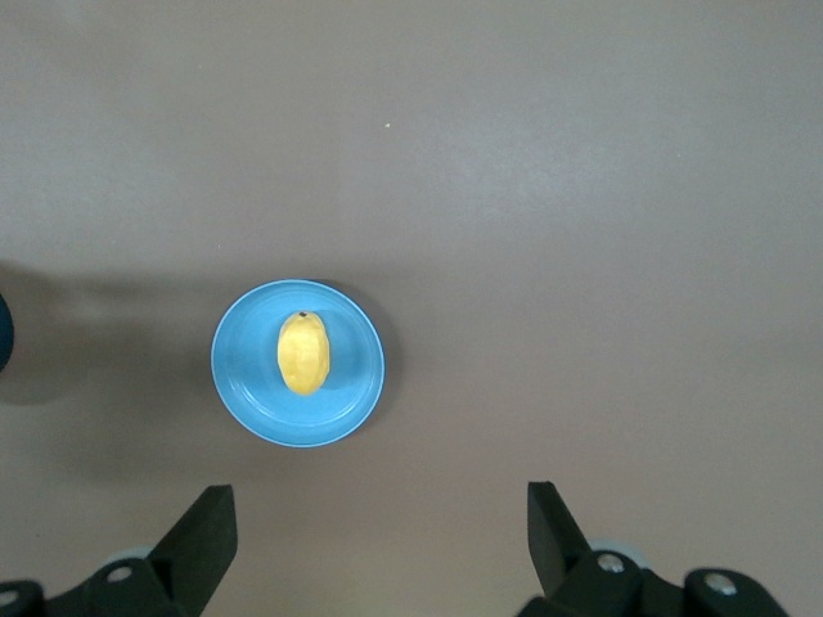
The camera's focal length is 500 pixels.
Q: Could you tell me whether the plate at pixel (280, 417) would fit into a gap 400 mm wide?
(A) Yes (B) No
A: (A)
